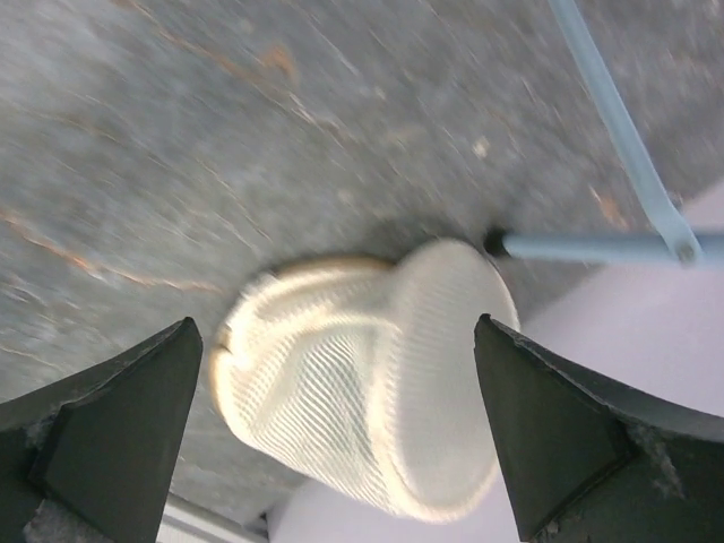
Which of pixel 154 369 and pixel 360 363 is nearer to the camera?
pixel 154 369

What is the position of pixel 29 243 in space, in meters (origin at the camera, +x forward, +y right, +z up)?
(0.242, -0.170, 0.014)

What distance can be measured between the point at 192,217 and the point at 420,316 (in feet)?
0.43

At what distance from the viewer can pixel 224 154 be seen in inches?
9.76

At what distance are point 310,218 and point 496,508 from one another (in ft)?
0.79

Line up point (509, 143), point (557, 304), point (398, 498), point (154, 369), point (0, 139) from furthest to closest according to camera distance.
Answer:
point (557, 304) → point (509, 143) → point (398, 498) → point (0, 139) → point (154, 369)

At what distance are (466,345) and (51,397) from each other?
234 millimetres

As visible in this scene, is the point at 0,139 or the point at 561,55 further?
the point at 561,55

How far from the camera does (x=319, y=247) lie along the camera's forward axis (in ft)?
0.96

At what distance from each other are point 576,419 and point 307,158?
20.7cm

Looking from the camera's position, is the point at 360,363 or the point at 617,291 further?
the point at 617,291

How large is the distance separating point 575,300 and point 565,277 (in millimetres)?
31

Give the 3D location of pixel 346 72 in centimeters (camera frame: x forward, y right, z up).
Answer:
(24.5, -0.8, 10.0)

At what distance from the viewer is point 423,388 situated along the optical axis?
25.4 cm

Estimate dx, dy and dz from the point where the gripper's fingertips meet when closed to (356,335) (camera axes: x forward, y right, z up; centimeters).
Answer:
(10.8, 0.5, -1.6)

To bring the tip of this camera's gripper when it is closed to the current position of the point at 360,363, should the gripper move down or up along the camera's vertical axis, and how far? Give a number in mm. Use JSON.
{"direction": "down", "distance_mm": 31}

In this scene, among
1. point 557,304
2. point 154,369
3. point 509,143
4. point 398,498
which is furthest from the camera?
point 557,304

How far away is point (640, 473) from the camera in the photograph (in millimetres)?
68

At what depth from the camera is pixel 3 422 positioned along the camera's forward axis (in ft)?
0.23

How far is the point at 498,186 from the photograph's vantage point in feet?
1.00

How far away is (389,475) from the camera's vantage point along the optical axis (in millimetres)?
247

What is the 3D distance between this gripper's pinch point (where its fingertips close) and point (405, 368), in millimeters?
103

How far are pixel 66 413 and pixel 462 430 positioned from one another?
9.32 inches

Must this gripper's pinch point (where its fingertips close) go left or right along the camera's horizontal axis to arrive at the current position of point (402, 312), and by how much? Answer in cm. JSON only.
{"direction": "right", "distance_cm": 2.8}

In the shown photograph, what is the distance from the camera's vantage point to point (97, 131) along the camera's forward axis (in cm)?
22.5

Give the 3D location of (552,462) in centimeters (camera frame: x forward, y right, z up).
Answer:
(9.6, 3.7, -3.7)

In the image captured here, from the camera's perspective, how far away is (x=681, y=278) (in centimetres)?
36.6
